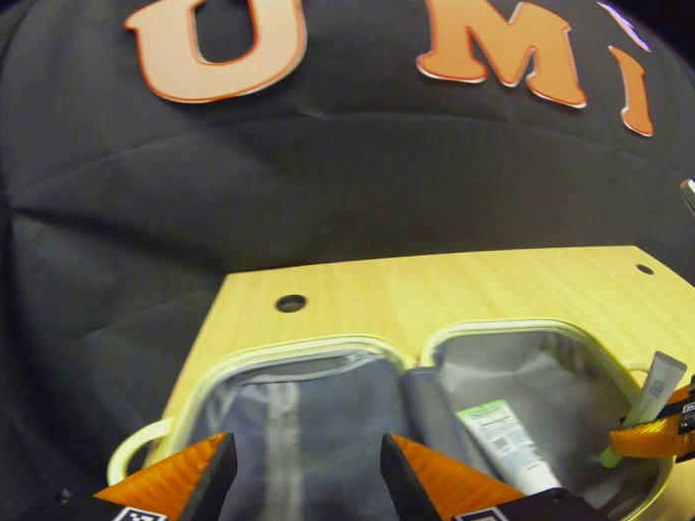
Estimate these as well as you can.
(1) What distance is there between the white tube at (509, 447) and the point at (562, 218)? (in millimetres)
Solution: Estimated: 613 mm.
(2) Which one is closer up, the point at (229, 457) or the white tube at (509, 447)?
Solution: The point at (229, 457) sits closer.
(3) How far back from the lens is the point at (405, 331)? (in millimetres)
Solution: About 458 mm.
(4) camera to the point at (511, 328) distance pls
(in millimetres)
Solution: Its depth is about 339 mm.
